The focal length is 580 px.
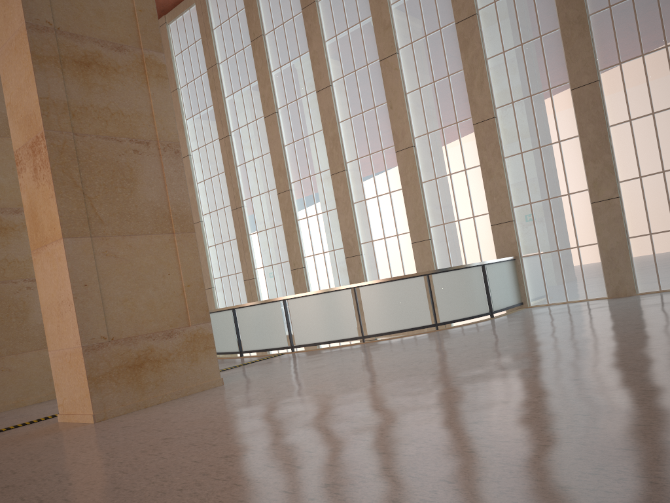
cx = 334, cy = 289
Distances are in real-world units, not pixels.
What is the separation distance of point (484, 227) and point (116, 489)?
16458 mm

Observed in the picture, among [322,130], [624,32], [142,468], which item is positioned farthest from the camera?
[322,130]

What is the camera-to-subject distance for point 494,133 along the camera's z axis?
19.4m

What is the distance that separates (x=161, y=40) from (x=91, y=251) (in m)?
5.31

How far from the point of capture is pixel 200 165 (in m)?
29.8

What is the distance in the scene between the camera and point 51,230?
11.1 meters

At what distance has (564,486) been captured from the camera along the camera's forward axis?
4124 mm

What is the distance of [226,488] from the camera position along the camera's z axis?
5438mm

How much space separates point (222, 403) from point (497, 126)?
13.8m

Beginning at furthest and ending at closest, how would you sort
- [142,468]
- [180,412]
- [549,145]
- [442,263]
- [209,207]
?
[209,207], [442,263], [549,145], [180,412], [142,468]

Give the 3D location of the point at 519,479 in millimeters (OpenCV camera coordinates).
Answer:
(1403, 1442, 4393)

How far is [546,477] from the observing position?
14.2ft

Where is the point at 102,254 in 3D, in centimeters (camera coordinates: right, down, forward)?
(-460, -69, 1146)

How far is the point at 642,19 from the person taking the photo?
53.6ft

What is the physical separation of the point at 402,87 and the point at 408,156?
8.34 ft

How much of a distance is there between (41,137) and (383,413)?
8.41 metres

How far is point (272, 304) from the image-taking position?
18325 mm

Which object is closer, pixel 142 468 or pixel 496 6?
pixel 142 468

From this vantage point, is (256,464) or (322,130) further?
(322,130)

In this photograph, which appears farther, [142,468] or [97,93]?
[97,93]

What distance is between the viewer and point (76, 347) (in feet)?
36.1

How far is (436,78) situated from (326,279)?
365 inches

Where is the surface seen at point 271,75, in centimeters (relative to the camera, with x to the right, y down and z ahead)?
(-284, -952, 2581)
